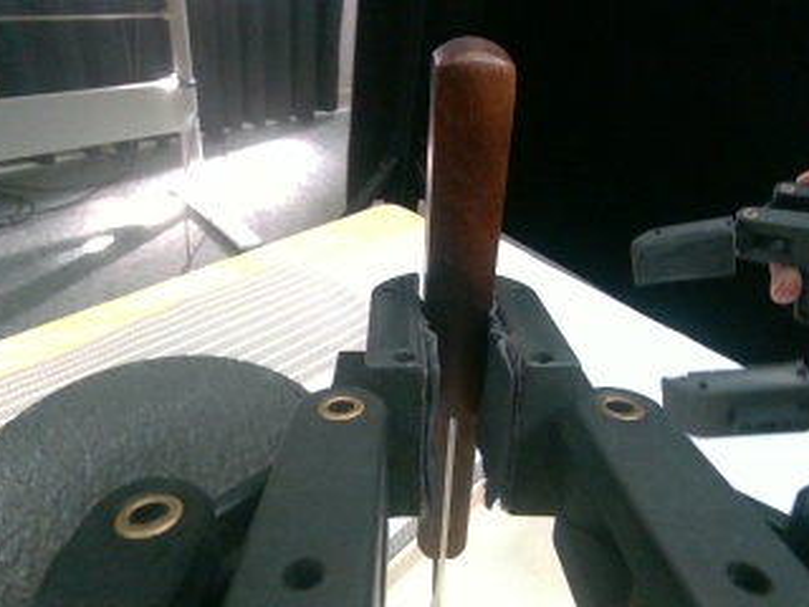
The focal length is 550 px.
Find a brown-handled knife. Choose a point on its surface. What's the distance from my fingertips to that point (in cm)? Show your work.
Where the fingertips would meet: pixel (443, 340), depth ≈ 11.4 cm
Brown-handled knife: pixel (474, 69), depth ≈ 7.5 cm
Ahead = object depth - fingertip depth = 7.5 - 11.4 = -3.9 cm
Right of the fingertips ≈ 0.1 cm
Down from the fingertips ≈ -3.9 cm
Distance = √(ahead² + right² + down²) = √((-3.9)² + 0.1² + (-3.9)²) = 5.5 cm
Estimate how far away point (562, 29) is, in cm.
102.6
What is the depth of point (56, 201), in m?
1.770
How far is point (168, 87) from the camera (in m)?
1.585
